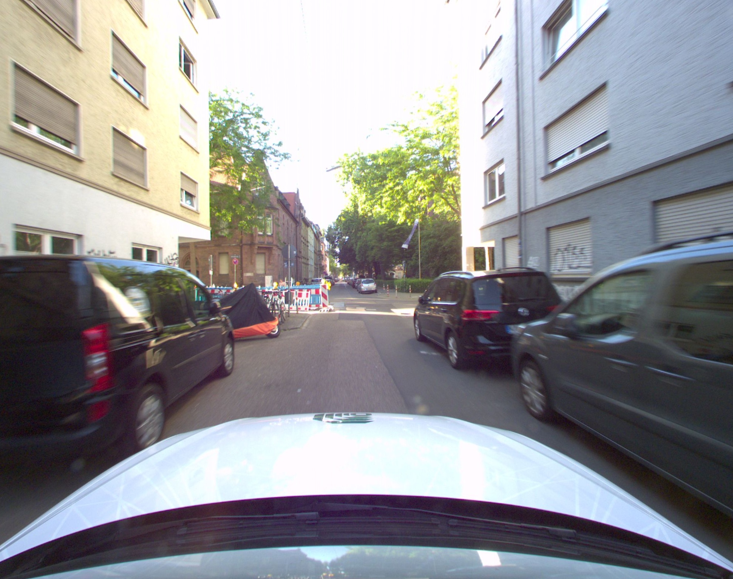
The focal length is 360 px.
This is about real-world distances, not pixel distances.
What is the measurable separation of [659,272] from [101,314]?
3.98 m

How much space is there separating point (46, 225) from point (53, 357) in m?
6.96

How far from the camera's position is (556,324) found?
351 cm

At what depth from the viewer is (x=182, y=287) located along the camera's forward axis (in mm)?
4112

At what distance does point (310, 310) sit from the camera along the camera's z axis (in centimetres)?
1685

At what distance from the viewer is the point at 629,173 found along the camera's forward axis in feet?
24.0

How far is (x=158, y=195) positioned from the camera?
11.9 meters

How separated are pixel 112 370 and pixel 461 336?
15.3 feet

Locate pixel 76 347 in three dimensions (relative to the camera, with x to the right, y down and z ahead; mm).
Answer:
(-2153, 423, 2497)

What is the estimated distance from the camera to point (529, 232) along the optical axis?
11.1 meters

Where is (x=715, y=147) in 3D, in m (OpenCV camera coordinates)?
(5.21, -2.12, 5.78)

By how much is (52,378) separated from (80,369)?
174mm

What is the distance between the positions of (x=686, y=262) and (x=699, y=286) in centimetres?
17

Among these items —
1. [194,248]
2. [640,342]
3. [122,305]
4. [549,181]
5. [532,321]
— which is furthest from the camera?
[194,248]

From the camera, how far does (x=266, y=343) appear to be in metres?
8.71

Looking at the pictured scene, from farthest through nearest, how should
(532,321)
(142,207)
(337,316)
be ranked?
(337,316) → (142,207) → (532,321)

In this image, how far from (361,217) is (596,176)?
161ft

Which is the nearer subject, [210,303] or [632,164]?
[210,303]

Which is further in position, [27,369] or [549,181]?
[549,181]

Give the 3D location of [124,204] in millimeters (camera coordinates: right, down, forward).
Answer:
(-7153, -2453, 9892)

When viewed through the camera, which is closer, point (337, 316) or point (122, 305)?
point (122, 305)

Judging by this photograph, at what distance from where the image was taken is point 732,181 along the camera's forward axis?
564 centimetres

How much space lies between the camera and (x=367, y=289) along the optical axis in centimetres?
3495
